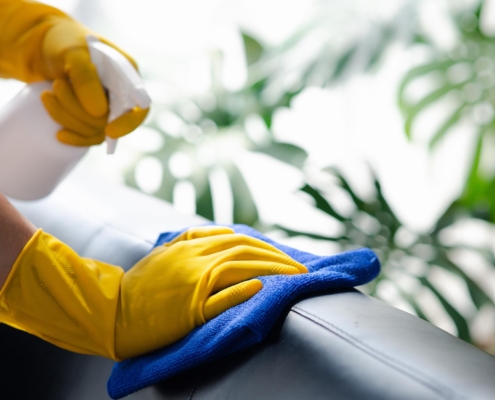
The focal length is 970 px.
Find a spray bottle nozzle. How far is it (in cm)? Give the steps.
Pixel: (117, 82)
Endpoints: (94, 36), (114, 151)
Size in the image = √((114 - 94)² + (151 - 36)²) = 117 px
Actual size ≈ 9.5 cm
Depth = focal length × actual size / size in the image = 970 × 9.5 / 117 = 78.8 cm
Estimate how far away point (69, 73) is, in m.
0.795
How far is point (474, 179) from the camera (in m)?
1.109
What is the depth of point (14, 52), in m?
0.815
